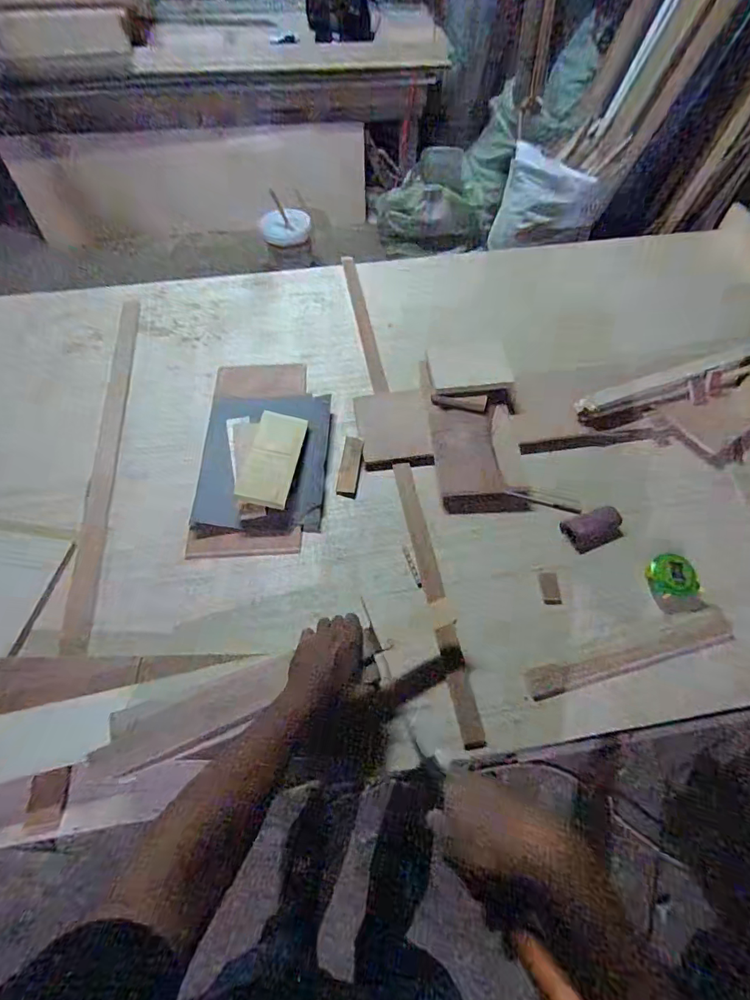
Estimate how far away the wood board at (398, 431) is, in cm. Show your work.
Edge pixels: (377, 394), (387, 470)
Real size ≈ 15.7 cm
Size in pixels = √((387 - 377)² + (470 - 394)²) = 77 px
Focal length ≈ 450 px
Distance = focal length × real size / size in pixels = 450 × 15.7 / 77 = 91.8 cm
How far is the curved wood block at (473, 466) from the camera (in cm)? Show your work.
Edge pixels: (490, 408), (490, 513)
Real size ≈ 20.4 cm
Size in pixels = 513 - 408 = 105 px
Distance = focal length × real size / size in pixels = 450 × 20.4 / 105 = 87.4 cm
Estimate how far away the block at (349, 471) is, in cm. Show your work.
Edge pixels: (355, 437), (344, 497)
Real size ≈ 11.9 cm
Size in pixels = √((355 - 344)² + (497 - 437)²) = 61 px
Distance = focal length × real size / size in pixels = 450 × 11.9 / 61 = 87.8 cm
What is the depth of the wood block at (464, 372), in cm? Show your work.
Edge pixels: (428, 373), (510, 366)
Real size ≈ 17.2 cm
Size in pixels = √((510 - 428)² + (373 - 366)²) = 82 px
Distance = focal length × real size / size in pixels = 450 × 17.2 / 82 = 94.4 cm
